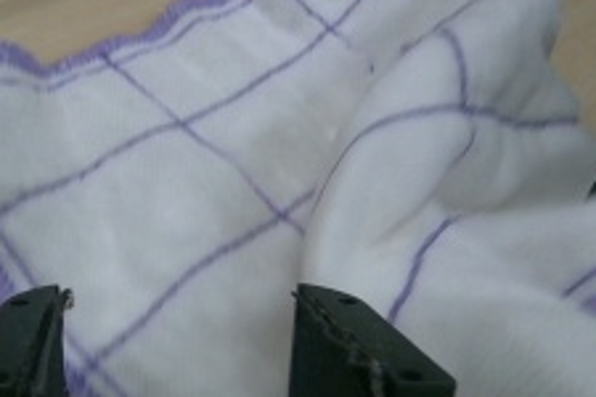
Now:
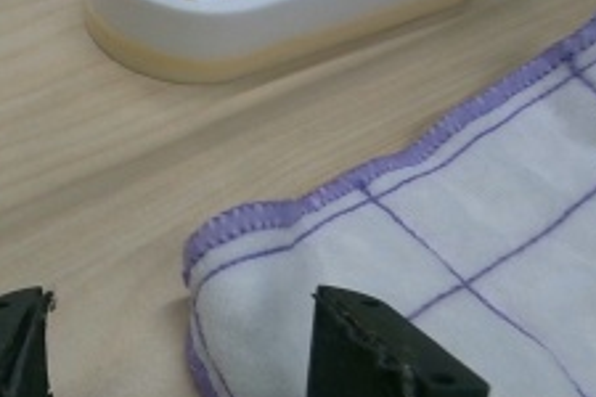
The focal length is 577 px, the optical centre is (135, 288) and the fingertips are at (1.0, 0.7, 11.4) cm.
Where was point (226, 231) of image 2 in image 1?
out of view
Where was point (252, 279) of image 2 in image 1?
out of view
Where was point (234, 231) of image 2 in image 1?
out of view
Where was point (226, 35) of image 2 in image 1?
out of view
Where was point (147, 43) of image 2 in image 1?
out of view
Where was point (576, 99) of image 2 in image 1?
out of view
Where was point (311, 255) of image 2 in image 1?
[56, 101]
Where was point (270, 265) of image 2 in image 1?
[15, 94]
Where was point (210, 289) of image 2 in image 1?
out of view
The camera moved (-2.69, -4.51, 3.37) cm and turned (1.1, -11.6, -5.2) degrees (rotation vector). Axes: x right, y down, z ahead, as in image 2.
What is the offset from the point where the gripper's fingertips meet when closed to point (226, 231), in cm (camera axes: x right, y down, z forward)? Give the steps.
Same point in image 1: out of view, so can't triangulate
Depth ≈ 12.7 cm
Right of the camera = (x - centre x) * depth / focal length = (226 - 135) * 12.7 / 577 = 2.0 cm
Down from the camera = (y - centre y) * depth / focal length = (231 - 288) * 12.7 / 577 = -1.3 cm
From the fingertips = (right, down, depth) - fingertips = (2.0, -1.3, 12.7) - (1.0, 0.7, 11.4) = (1.0, -2.0, 1.3) cm
Between the fingers? no
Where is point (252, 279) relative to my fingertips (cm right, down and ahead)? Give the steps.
Same point in image 1: out of view, so can't triangulate
Depth ≈ 12.1 cm
Right of the camera = (x - centre x) * depth / focal length = (252 - 135) * 12.1 / 577 = 2.5 cm
Down from the camera = (y - centre y) * depth / focal length = (279 - 288) * 12.1 / 577 = -0.2 cm
From the fingertips = (right, down, depth) - fingertips = (2.5, -0.2, 12.1) - (1.0, 0.7, 11.4) = (1.5, -0.9, 0.7) cm
Between the fingers? maybe
